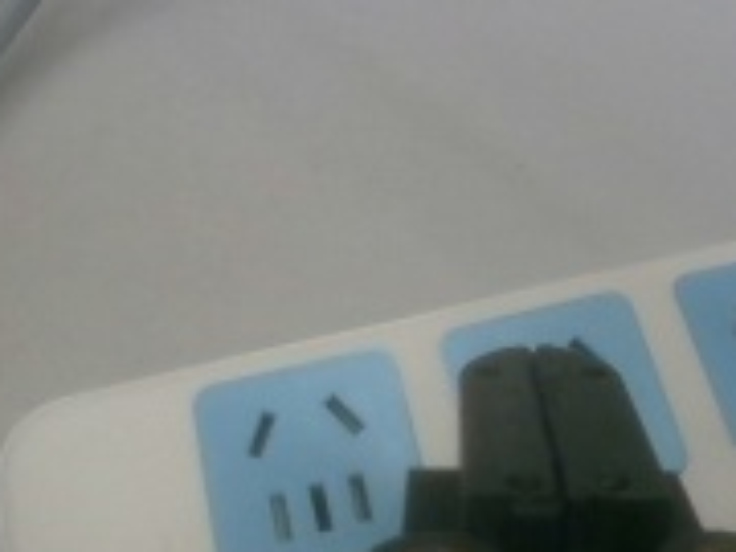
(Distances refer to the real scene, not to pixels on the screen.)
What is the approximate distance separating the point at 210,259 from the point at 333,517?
0.077m

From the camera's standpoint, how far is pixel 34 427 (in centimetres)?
14.9

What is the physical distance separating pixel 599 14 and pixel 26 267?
5.77 inches

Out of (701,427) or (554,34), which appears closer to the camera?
(701,427)

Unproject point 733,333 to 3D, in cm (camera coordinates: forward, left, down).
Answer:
(14.7, -6.3, 1.0)

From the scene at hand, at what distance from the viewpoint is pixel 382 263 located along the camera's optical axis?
0.193 meters

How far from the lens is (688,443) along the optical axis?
13.9cm

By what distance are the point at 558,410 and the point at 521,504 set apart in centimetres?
1.7

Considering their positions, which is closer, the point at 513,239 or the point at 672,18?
the point at 513,239

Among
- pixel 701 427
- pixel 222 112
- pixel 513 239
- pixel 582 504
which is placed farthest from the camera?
pixel 222 112

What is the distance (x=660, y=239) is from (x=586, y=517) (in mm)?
129

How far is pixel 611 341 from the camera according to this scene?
0.148 meters

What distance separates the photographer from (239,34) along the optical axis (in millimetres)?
225

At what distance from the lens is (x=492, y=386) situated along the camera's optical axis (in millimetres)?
102

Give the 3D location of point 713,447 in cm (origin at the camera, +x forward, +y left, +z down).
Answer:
(13.8, -5.6, 2.8)

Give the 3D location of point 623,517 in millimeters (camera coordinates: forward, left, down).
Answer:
(74, -22, 21)

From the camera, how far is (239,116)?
0.214 meters

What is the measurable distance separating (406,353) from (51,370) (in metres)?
0.080

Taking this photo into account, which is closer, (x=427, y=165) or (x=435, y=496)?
(x=435, y=496)

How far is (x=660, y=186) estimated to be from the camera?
198 mm

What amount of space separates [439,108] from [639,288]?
7.8 centimetres

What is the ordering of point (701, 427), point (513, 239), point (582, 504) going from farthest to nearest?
point (513, 239) → point (701, 427) → point (582, 504)

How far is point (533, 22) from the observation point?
8.74 inches
